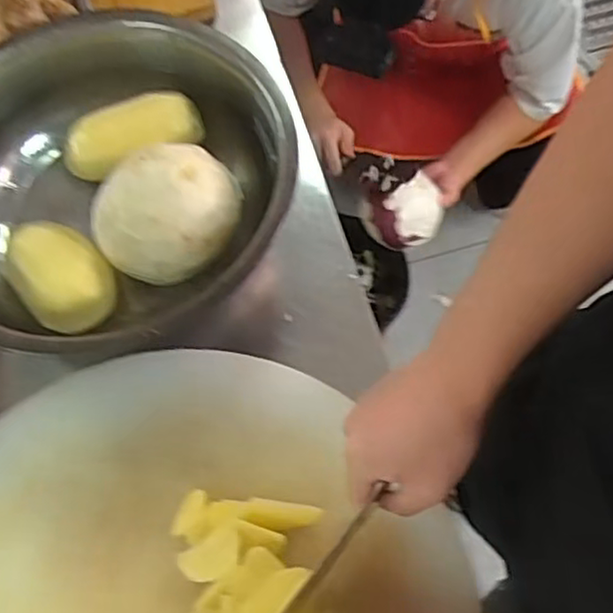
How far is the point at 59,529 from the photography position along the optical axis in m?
0.535

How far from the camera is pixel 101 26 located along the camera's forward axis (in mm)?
693

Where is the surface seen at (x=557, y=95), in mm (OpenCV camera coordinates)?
(412, -344, 1153)

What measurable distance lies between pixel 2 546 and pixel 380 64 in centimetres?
72.0

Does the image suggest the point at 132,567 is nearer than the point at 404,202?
Yes

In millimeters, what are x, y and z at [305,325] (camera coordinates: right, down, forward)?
(-1, 18, 641)

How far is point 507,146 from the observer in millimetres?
1244

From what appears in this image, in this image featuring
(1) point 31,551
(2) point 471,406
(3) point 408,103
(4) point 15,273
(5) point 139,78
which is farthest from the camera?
(3) point 408,103

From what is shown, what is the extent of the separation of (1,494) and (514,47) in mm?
1006

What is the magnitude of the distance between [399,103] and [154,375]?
0.899 meters

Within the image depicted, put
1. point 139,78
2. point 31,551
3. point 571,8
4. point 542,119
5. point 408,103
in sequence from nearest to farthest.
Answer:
point 31,551
point 139,78
point 571,8
point 542,119
point 408,103

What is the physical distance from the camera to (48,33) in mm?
671

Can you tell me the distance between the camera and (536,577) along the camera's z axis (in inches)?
18.83

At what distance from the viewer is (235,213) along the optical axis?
2.031 ft

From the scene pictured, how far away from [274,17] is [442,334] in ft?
3.297

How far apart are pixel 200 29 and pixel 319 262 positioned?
0.800 ft

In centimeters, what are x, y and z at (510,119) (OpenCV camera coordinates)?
(35.4, -32.4, 122.0)

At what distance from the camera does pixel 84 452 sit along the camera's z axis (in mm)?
562

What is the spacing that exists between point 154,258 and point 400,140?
86.3 cm

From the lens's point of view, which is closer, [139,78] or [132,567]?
[132,567]

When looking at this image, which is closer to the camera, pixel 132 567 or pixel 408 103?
pixel 132 567

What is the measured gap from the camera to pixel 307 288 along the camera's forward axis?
26.18 inches

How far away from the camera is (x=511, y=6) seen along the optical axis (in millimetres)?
1068
